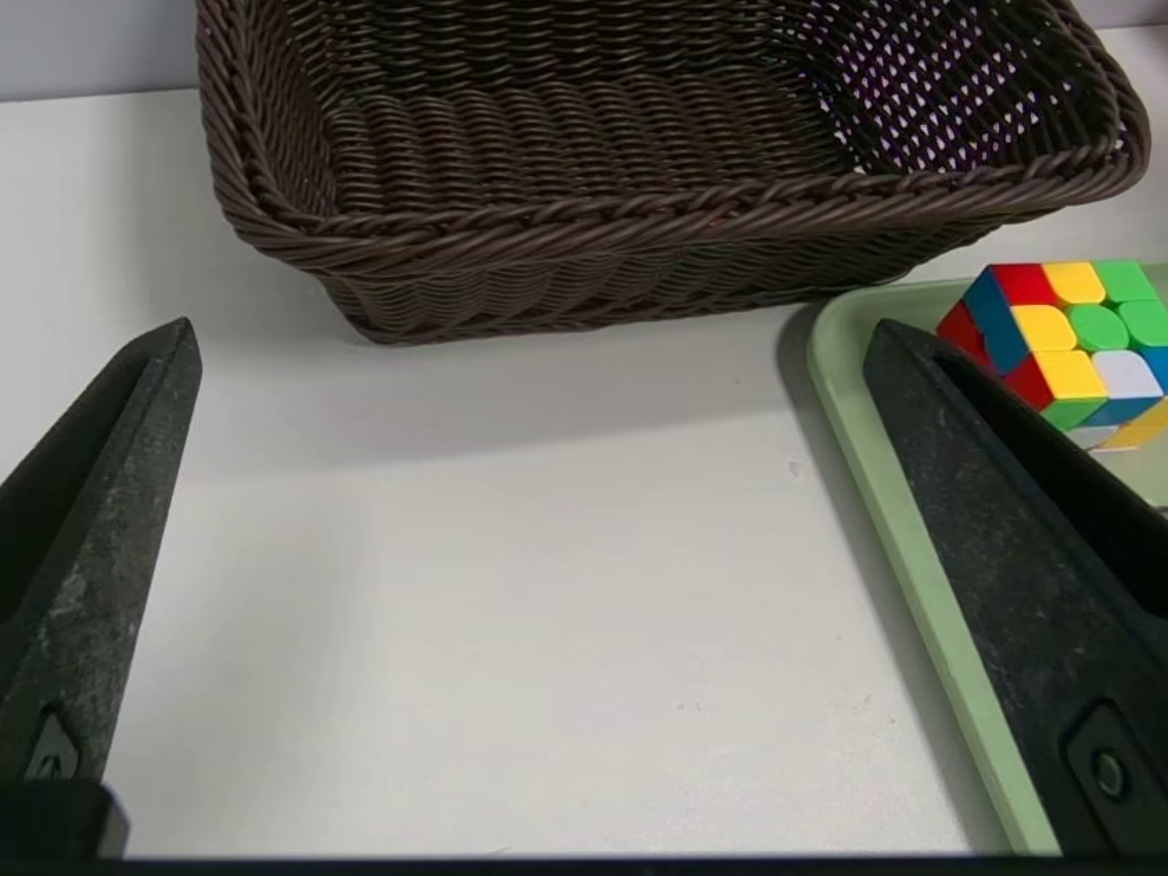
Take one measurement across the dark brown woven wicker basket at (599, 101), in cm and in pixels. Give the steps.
True size ~ 29.7 cm
Edge pixels: (204, 110), (1140, 110)
Apparent size = 1140 - 204 = 936 px
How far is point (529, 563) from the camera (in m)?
0.301
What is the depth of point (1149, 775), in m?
0.071
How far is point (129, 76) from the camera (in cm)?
41.5
